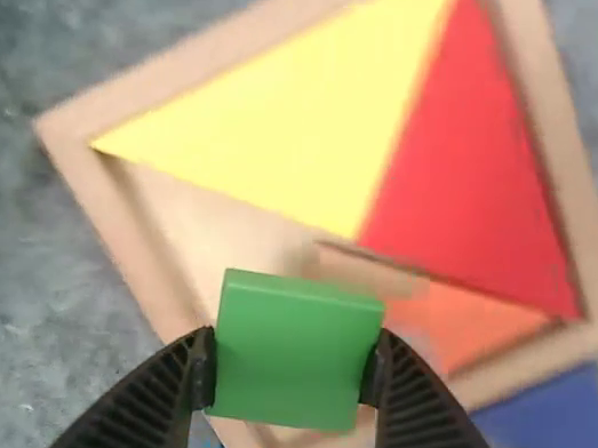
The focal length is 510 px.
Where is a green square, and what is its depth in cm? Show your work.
Location: (295, 351)
Edge pixels: (215, 341), (364, 365)
Size in the image = sqrt((364 - 215)^2 + (365 - 341)^2) = 151 px
True size: about 3.6 cm
Distance = focal length * true size / size in the image = 510 * 3.6 / 151 = 12.2 cm
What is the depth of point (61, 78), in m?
0.128
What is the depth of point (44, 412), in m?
0.153
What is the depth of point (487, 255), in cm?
13.8
